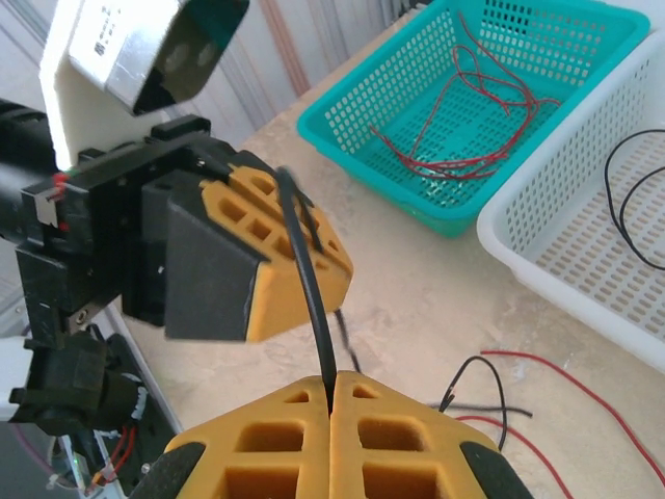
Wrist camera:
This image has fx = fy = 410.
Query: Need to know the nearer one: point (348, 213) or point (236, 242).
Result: Point (236, 242), it seems.
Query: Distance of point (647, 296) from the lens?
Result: Depth: 394 millimeters.
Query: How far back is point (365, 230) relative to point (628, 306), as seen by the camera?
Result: The gap is 138 millimeters.
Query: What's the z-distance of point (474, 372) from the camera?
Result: 409 millimeters from the camera.
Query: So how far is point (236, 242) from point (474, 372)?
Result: Around 351 millimeters.
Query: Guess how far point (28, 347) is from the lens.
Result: Estimated at 372 millimeters.
